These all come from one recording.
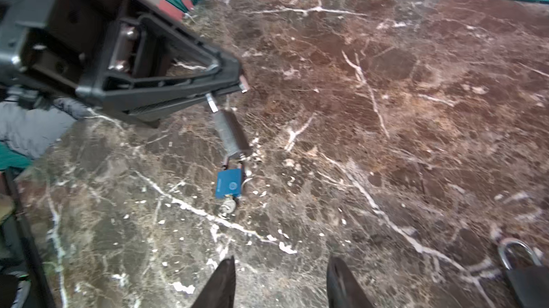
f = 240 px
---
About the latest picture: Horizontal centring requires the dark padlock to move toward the left.
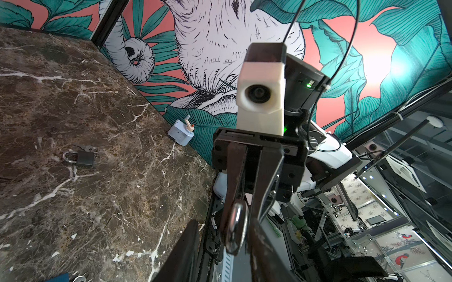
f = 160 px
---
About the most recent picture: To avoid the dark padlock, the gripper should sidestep right.
